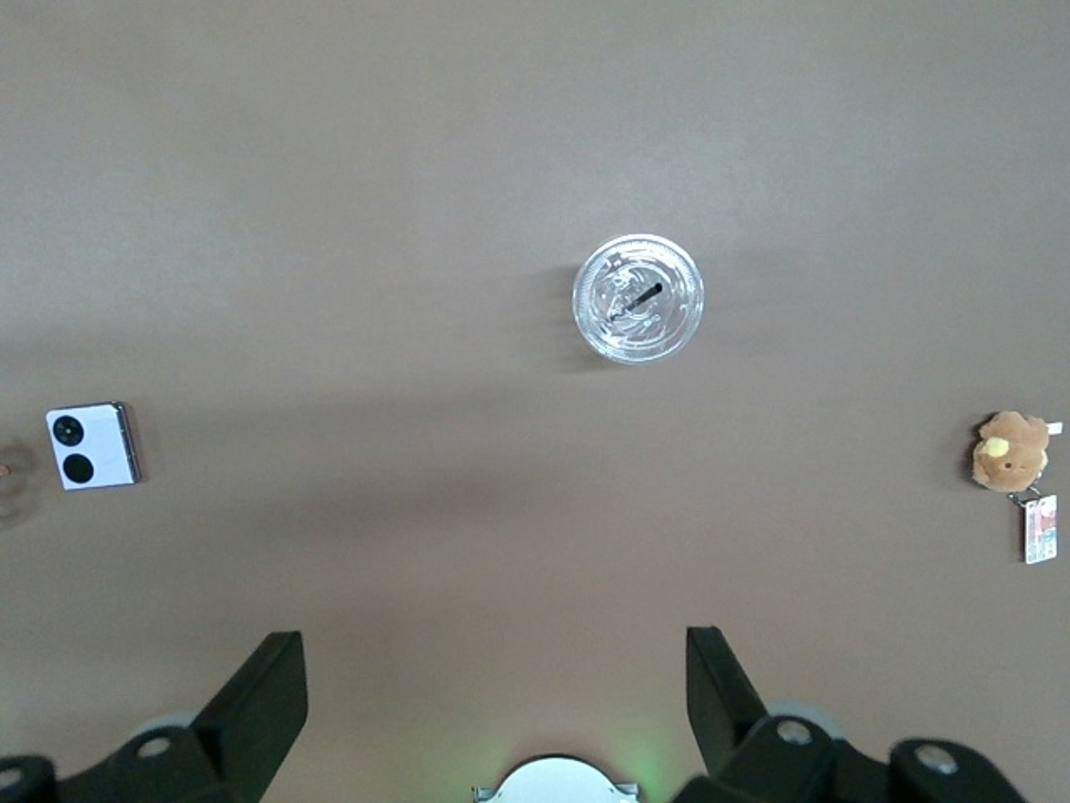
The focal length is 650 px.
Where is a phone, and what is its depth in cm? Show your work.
Position in the image: (91, 445)
Edge pixels: (83, 406), (102, 487)
Apparent span = sqrt((102 - 83)^2 + (487 - 406)^2) = 83 px
True span: about 8.5 cm
Depth = focal length * true span / apparent span = 650 * 8.5 / 83 = 66.6 cm
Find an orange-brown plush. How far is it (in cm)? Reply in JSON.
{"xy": [1010, 449], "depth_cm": 60.7}
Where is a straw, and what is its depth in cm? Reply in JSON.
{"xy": [637, 300], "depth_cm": 47.9}
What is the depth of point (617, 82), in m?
0.583
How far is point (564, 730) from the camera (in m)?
0.714
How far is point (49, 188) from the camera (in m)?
0.618
